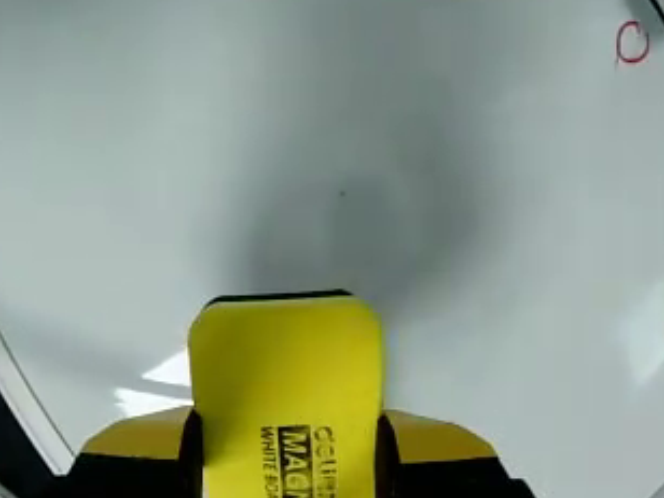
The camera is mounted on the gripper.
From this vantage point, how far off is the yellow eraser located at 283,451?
102 mm

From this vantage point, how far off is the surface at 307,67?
172 mm

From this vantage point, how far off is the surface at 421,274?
181 mm

